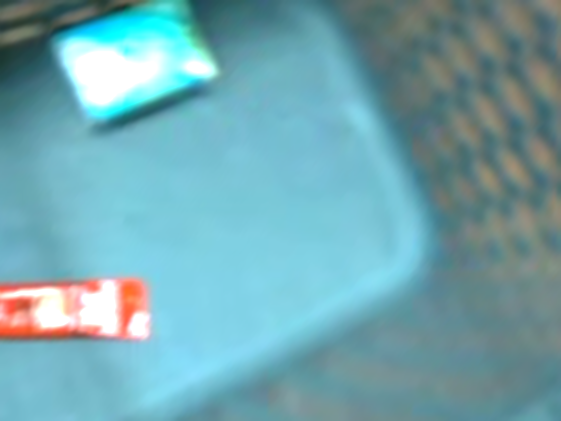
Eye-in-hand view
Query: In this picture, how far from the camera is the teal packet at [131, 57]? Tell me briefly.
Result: 41.9 centimetres.
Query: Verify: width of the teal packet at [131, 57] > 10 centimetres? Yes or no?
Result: No
